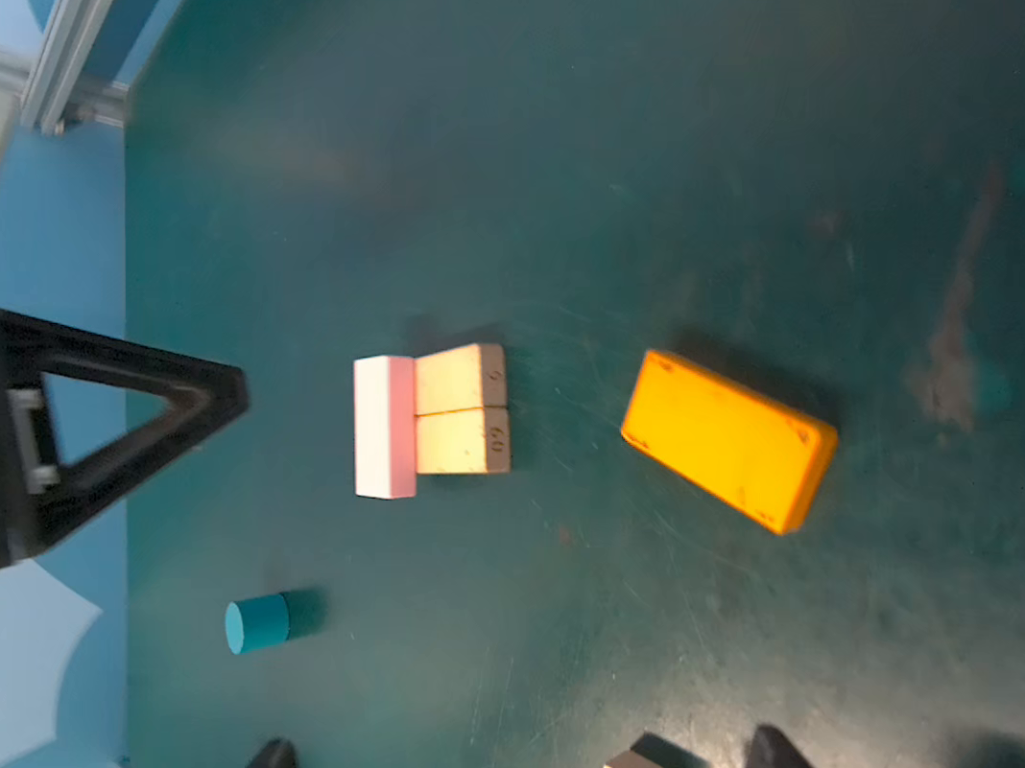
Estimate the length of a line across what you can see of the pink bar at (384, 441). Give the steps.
True span ≈ 5.9 cm
Opposite edges: (384, 356), (385, 498)
Span in pixels = √((385 - 384)² + (498 - 356)²) = 142 px
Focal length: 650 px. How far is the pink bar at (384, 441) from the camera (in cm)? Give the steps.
Depth = focal length × true span / span in pixels = 650 × 5.9 / 142 = 27.0 cm
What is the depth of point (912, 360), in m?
0.163
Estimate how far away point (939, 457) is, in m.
0.158
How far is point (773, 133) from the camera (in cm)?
18.9
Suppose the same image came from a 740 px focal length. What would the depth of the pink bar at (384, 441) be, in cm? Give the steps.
Depth = focal length × true span / span in pixels = 740 × 5.9 / 142 = 30.7 cm
